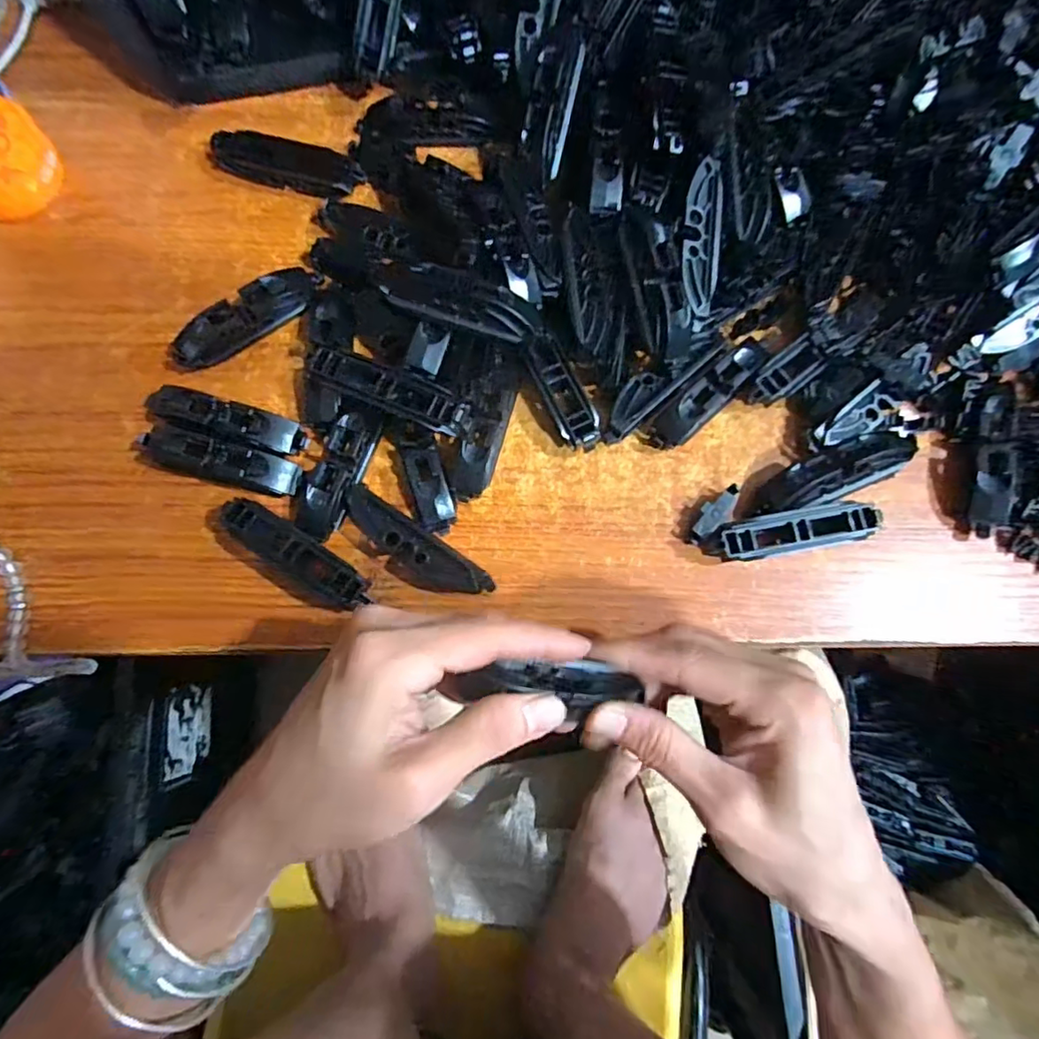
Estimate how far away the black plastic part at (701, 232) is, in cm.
27.8
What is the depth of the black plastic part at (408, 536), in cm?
27.4
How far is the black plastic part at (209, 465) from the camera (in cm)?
28.3
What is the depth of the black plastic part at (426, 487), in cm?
28.2
